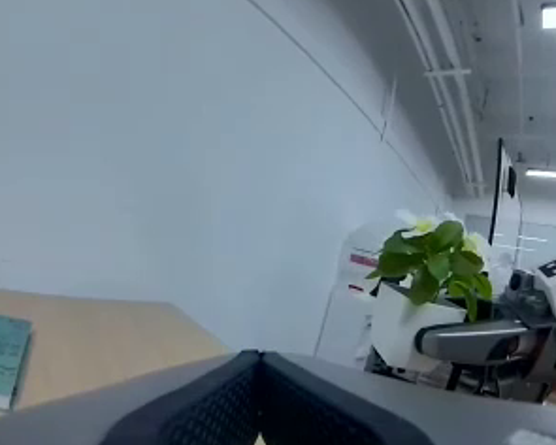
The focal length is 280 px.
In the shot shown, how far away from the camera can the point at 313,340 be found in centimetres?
183.4

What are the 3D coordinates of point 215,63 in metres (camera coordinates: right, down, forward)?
(-0.237, -0.629, 1.017)

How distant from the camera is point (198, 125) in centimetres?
100.6

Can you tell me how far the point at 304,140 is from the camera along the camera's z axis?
58.28 inches

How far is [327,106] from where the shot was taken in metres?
1.594

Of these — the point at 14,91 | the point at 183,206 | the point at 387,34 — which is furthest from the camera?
the point at 387,34

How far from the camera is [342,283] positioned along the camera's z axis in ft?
6.220

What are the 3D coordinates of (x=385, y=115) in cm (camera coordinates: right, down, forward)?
(89.8, -87.8, 223.1)

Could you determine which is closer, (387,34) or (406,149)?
(387,34)

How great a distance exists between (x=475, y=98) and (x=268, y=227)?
3634mm

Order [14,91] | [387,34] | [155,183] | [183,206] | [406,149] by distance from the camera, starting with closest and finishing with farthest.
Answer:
[14,91] < [155,183] < [183,206] < [387,34] < [406,149]

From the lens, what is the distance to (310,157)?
1530 millimetres

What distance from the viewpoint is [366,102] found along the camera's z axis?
1.956m

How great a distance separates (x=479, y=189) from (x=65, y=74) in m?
5.578

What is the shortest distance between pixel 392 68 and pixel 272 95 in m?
1.669

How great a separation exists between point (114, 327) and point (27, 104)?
657mm

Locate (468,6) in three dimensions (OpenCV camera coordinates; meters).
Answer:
(1.919, -2.107, 2.150)

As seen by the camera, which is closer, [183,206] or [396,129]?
[183,206]

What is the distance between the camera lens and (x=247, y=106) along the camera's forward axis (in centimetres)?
116.8

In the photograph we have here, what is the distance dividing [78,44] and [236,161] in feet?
2.349

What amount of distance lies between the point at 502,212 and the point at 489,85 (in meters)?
3.286

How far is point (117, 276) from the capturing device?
0.846m

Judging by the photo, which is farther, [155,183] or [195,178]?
[195,178]
